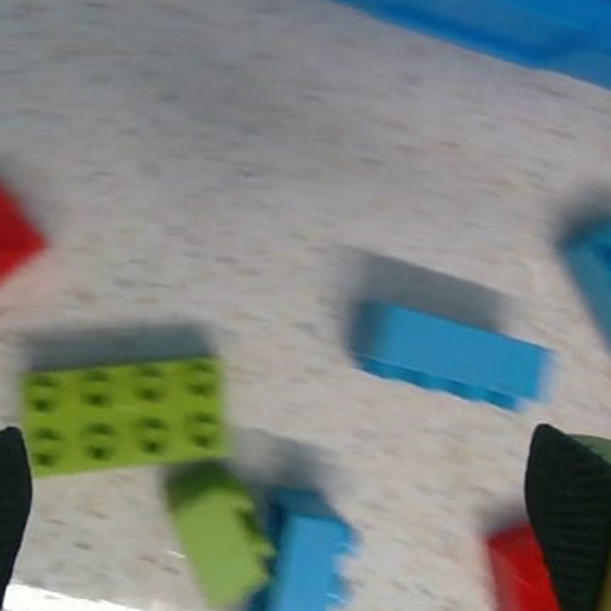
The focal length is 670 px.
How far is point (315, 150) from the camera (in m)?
0.25
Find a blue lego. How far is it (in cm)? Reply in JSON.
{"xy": [450, 353], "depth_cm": 22.0}
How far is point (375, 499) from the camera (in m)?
0.24
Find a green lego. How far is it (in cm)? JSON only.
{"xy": [125, 412], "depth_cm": 20.6}
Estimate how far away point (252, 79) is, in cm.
24.6
